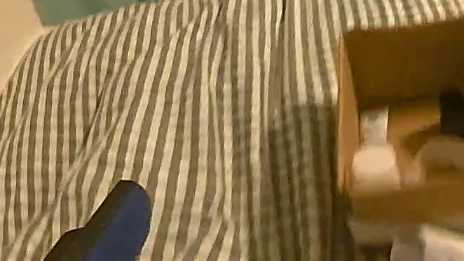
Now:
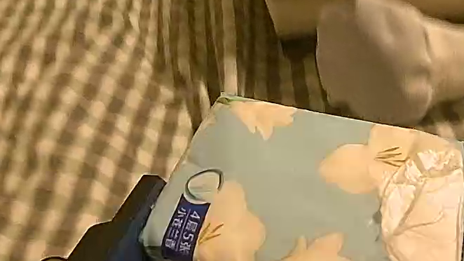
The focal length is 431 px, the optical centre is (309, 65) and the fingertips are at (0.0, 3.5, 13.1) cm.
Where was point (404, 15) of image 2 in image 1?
[462, 254]
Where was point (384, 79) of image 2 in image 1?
out of view
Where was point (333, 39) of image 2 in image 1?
out of view
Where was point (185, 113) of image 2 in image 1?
out of view
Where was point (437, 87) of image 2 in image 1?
out of view
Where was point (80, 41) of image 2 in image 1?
[184, 243]
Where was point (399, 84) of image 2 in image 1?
out of view
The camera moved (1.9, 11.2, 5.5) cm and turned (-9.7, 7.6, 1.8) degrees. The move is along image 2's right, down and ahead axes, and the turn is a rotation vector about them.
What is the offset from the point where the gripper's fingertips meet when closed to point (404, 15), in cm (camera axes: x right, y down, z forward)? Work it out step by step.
In image 1: (462, 254)
Lens distortion: too large to triangulate
Estimated depth ≈ 24.4 cm
Right of the camera = (x − centre x) × depth / focal length = (404 − 309) × 24.4 / 431 = 5.4 cm
Down from the camera = (y − centre y) × depth / focal length = (15 − 65) × 24.4 / 431 = -2.8 cm
From the fingertips = (right, down, depth) − fingertips = (5.4, -2.8, 24.4) − (0.0, 3.5, 13.1) = (5.4, -6.3, 11.3) cm
Between the fingers? no
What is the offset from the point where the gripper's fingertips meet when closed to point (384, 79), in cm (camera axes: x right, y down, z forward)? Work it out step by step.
In image 1: out of view, so can't triangulate
Estimated depth ≈ 24.5 cm
Right of the camera = (x − centre x) × depth / focal length = (384 − 309) × 24.5 / 431 = 4.3 cm
Down from the camera = (y − centre y) × depth / focal length = (79 − 65) × 24.5 / 431 = 0.8 cm
From the fingertips = (right, down, depth) − fingertips = (4.3, 0.8, 24.5) − (0.0, 3.5, 13.1) = (4.3, -2.7, 11.4) cm
Between the fingers? no
